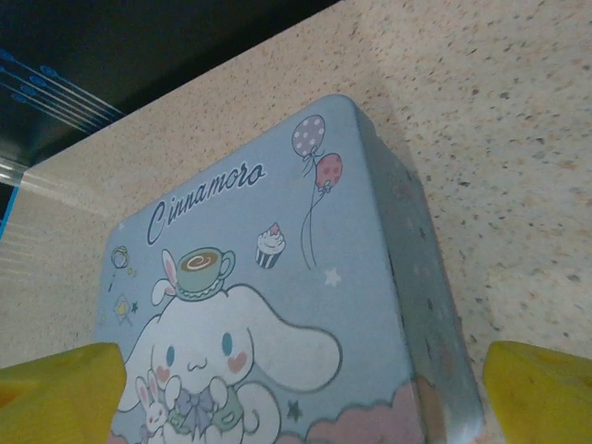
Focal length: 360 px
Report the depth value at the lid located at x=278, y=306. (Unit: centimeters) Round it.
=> 12 centimeters
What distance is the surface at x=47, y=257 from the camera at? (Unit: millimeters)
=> 490 millimeters
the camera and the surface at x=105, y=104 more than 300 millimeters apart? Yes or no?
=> yes
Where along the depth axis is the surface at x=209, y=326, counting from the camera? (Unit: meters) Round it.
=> 0.14 meters
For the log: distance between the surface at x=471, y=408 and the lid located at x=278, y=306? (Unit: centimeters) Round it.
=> 8 centimeters
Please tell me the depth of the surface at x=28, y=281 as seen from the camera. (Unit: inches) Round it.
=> 20 inches
